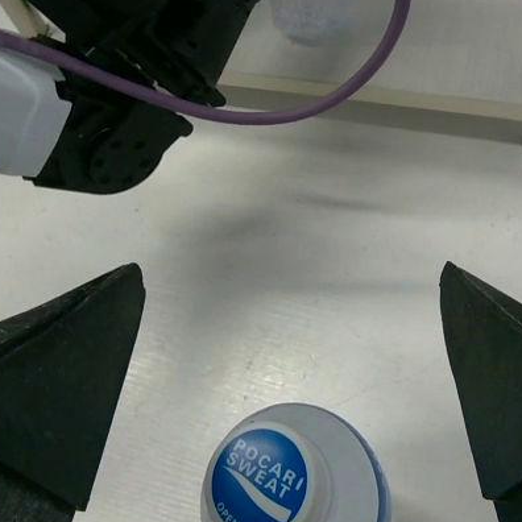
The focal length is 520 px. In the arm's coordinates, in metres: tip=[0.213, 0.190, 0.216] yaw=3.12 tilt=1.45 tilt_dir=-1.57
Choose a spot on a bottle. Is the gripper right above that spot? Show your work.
Bottle: pixel (291, 471)
Going straight down, the gripper lands at: (352, 424)
Offset right in the image ≈ 0.002 m
Offset up in the image ≈ -0.050 m
Image right, in the arm's axes = (cos(yaw), sin(yaw)) = (cos(3.12), sin(3.12)) = (-1.000, 0.022)
Image up, in the arm's axes = (-sin(yaw), cos(yaw)) = (-0.022, -1.000)
Move = offset right × image right + offset up × image up = 0.002 × (-1.000, 0.022) + (-0.050) × (-0.022, -1.000) = (-0.001, 0.050) m
New position = tip + move = (0.213, 0.190) + (-0.001, 0.050) = (0.212, 0.240) m
Length of the move = √((-0.001)² + 0.050²) = 0.050 m
Lined up (within 0.02 m)? 0.050 ≥ 0.02, so no
